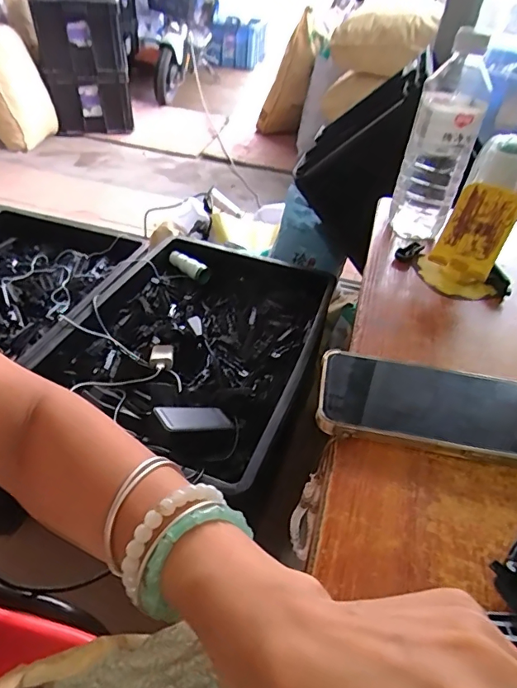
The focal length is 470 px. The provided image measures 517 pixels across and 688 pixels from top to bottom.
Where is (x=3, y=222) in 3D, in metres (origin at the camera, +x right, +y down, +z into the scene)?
(-0.630, -0.301, 1.170)

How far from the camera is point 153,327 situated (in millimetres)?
927

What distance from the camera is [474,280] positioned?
19.71 inches

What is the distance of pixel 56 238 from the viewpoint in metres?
1.149

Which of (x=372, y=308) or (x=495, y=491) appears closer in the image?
(x=495, y=491)

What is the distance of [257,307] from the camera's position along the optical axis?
1057 millimetres

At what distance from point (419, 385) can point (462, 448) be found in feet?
0.180

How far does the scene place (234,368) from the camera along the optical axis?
0.884m

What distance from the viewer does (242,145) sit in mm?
2687

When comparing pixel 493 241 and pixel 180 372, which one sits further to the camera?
pixel 180 372

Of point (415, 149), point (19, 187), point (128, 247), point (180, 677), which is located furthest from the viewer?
point (19, 187)

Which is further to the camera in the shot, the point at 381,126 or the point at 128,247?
the point at 128,247

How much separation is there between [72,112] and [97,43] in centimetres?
37.8

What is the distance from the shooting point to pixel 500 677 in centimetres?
13.1

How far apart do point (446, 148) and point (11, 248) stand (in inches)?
39.18

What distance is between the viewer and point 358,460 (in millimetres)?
320

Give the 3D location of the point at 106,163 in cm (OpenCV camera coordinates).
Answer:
(-78.3, -92.7, 243.2)

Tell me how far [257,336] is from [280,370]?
115 millimetres

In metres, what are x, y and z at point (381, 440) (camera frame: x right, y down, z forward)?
(0.087, 0.068, 0.333)

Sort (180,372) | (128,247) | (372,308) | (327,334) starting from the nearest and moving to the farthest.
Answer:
(372,308), (180,372), (128,247), (327,334)

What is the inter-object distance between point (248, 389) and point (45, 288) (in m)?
0.510

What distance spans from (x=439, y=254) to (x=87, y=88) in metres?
2.499

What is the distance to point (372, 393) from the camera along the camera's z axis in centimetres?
34.8
